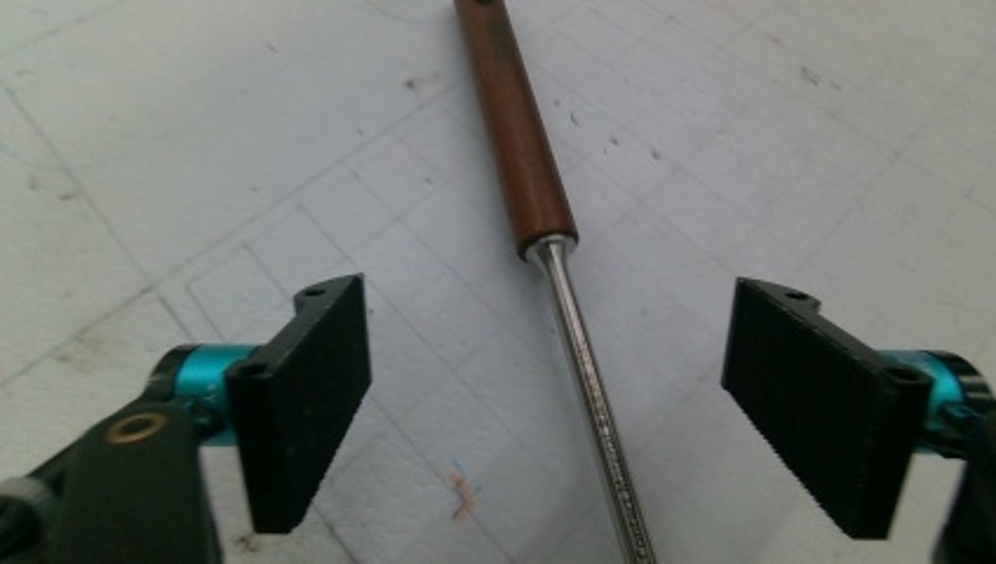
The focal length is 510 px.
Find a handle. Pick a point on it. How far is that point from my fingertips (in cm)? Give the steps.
Where the fingertips would meet: at (541, 315), depth: about 11.4 cm
Handle: at (536, 205), depth: about 13.8 cm
Forward = object depth - fingertip depth = 13.8 - 11.4 = 2.4 cm
Right of the fingertips: about 0.1 cm
Down from the fingertips: about -2.8 cm
Total distance = sqrt(forward^2 + right^2 + down^2) = sqrt(2.4^2 + 0.1^2 + (-2.8)^2) = 3.7 cm
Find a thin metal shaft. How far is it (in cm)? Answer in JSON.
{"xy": [548, 252], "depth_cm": 13.5}
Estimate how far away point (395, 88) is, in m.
0.182
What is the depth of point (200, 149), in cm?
16.9
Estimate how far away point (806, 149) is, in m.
0.173
